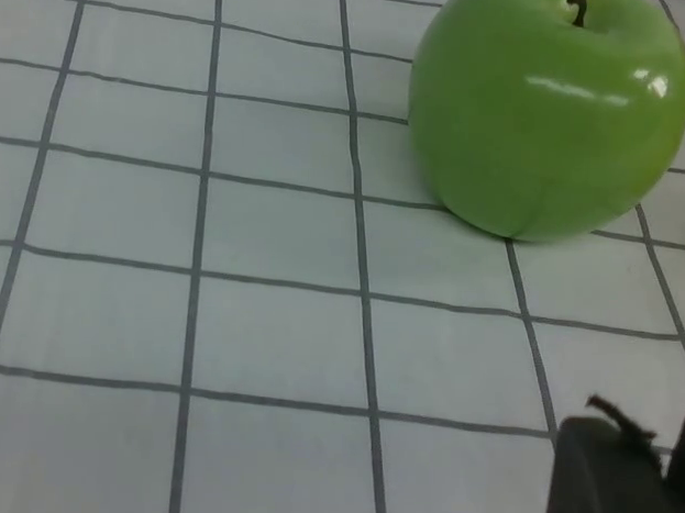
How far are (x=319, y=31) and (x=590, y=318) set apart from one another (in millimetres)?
145

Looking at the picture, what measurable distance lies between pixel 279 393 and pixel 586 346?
3.68 inches

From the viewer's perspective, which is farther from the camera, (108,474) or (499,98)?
(499,98)

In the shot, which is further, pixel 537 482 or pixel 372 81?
pixel 372 81

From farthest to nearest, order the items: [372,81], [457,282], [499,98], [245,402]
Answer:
[372,81] > [457,282] > [499,98] > [245,402]

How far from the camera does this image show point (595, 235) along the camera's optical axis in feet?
1.06

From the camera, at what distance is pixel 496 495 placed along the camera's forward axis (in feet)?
0.80

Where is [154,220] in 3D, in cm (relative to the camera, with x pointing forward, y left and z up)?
(27.6, 5.3, 1.0)

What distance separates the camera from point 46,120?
11.52 inches

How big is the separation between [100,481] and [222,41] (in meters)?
0.18

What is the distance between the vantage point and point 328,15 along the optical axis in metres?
0.37

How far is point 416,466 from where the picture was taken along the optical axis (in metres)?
0.24

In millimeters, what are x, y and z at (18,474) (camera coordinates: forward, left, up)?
(213, 71, -48)

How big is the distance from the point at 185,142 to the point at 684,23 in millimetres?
245

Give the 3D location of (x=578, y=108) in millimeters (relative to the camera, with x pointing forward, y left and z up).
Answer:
(266, -62, 39)

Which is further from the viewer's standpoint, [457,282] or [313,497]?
[457,282]

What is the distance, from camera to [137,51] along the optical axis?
0.33 m

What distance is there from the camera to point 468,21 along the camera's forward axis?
27.6 centimetres

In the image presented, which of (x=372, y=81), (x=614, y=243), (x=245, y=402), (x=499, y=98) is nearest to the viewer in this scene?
(x=245, y=402)

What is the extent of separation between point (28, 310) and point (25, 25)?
0.400 feet

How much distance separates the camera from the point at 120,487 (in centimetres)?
21.8

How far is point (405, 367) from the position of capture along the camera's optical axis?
10.37 inches

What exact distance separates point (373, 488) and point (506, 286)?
0.281 ft
